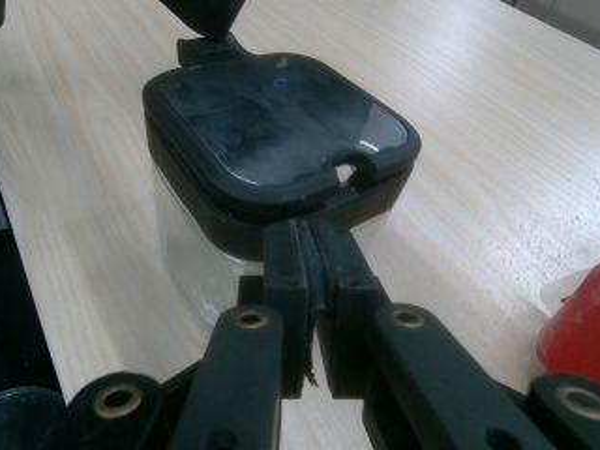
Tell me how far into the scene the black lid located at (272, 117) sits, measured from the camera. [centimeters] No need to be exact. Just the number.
12
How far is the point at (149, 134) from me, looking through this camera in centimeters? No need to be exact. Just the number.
13
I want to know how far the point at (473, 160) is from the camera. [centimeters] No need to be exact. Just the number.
29
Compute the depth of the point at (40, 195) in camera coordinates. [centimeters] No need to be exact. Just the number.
20
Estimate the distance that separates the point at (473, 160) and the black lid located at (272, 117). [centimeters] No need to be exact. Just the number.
21
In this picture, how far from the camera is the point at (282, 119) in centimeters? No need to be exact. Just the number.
13
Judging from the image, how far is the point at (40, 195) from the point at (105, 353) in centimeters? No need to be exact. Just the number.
10
